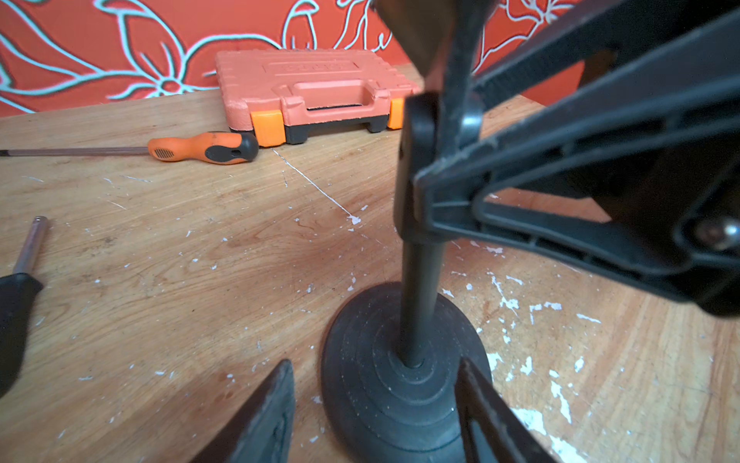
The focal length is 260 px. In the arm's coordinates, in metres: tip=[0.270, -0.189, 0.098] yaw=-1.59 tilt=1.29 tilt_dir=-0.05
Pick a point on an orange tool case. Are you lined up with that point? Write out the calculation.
Orange tool case: pixel (289, 92)
Spot straight below the gripper: (362, 420)
Gap right in the image ≈ -0.103 m
Gap up in the image ≈ 0.305 m
Image right, in the arm's axes = (cos(yaw), sin(yaw)) = (cos(-1.59), sin(-1.59)) = (-0.019, -1.000)
Image up, in the arm's axes = (-sin(yaw), cos(yaw)) = (1.000, -0.019)
Move = gap right × image right + gap up × image up = -0.103 × (-0.019, -1.000) + 0.305 × (1.000, -0.019) = (0.307, 0.097) m
Target = tip + move = (0.270, -0.189) + (0.307, 0.097) = (0.577, -0.092) m
Distance to move = √(0.307² + 0.097²) = 0.322 m
Lined up (within 0.02 m)? 0.322 ≥ 0.02, so no
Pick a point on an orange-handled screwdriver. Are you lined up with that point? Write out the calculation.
Orange-handled screwdriver: pixel (214, 147)
Spot straight below the gripper: (362, 420)
Gap right in the image ≈ -0.168 m
Gap up in the image ≈ 0.226 m
Image right, in the arm's axes = (cos(yaw), sin(yaw)) = (cos(-1.59), sin(-1.59)) = (-0.019, -1.000)
Image up, in the arm's axes = (-sin(yaw), cos(yaw)) = (1.000, -0.019)
Move = gap right × image right + gap up × image up = -0.168 × (-0.019, -1.000) + 0.226 × (1.000, -0.019) = (0.229, 0.164) m
Target = tip + move = (0.270, -0.189) + (0.229, 0.164) = (0.499, -0.025) m
Distance to move = √(0.229² + 0.164²) = 0.282 m
Lined up (within 0.02 m)? 0.282 ≥ 0.02, so no
